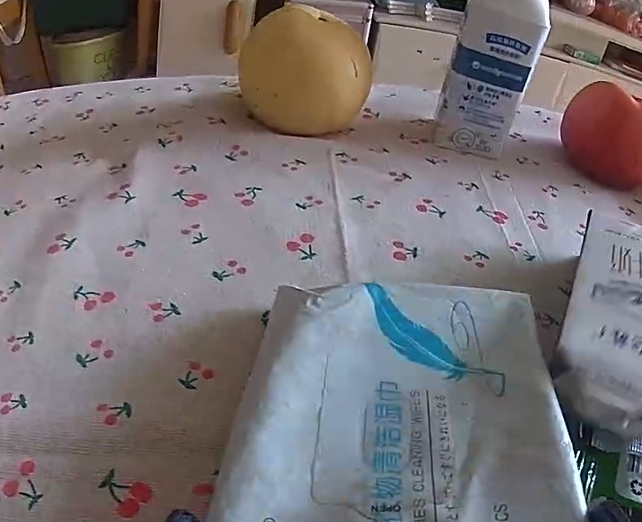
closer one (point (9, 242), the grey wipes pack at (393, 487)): the grey wipes pack at (393, 487)
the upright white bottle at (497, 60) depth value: 10.8 in
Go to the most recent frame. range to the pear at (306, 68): 10.6 in
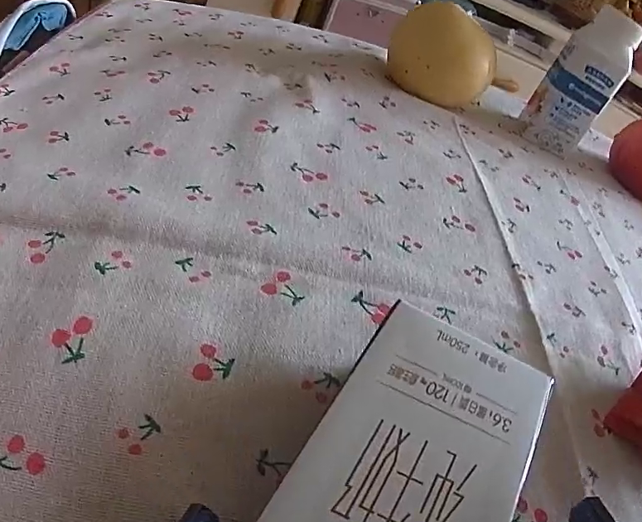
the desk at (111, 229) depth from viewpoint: 7.1 in
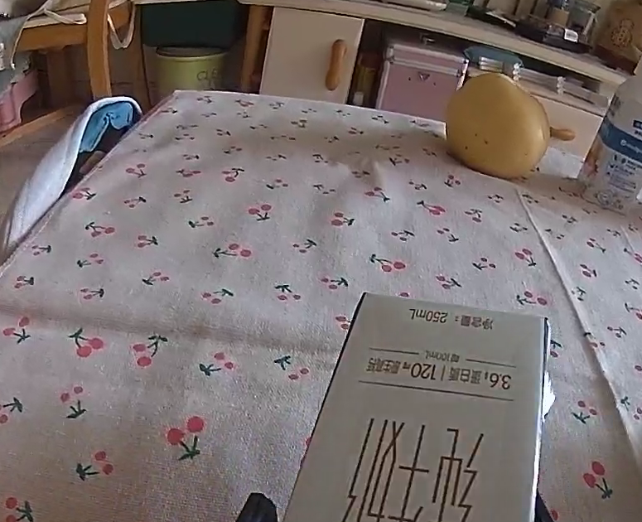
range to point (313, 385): 7.4 in
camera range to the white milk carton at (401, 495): 3.7 in
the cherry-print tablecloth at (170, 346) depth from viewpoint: 7.8 in
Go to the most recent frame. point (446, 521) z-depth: 3.4 in
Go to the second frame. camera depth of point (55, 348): 5.5 in
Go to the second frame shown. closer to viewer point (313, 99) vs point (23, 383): point (23, 383)
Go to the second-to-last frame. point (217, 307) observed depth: 6.7 in
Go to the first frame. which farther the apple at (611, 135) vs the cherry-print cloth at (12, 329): the apple
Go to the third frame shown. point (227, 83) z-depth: 57.4 in
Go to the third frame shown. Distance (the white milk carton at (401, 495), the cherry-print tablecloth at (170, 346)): 5.2 in
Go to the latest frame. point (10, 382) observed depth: 6.8 in
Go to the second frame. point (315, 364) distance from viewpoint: 6.4 in
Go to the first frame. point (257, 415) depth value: 5.0 in
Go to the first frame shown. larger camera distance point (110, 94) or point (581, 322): point (110, 94)
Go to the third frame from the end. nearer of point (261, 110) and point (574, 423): point (574, 423)
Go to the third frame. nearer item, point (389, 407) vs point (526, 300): point (389, 407)
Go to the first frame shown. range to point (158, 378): 6.4 in
